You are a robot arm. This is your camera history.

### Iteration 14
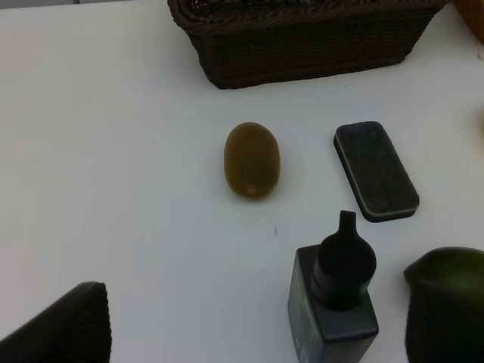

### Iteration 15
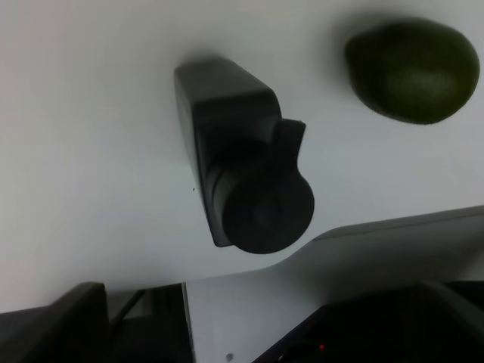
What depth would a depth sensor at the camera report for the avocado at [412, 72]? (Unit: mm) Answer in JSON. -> {"value_mm": 247}
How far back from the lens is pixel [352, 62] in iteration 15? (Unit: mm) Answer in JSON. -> {"value_mm": 266}
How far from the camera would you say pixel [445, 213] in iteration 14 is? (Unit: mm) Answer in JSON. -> {"value_mm": 432}
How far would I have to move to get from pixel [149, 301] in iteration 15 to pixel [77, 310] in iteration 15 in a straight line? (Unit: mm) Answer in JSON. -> {"value_mm": 246}
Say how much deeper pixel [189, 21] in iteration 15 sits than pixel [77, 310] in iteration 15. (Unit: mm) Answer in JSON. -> {"value_mm": 158}
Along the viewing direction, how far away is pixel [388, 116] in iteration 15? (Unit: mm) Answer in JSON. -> {"value_mm": 266}
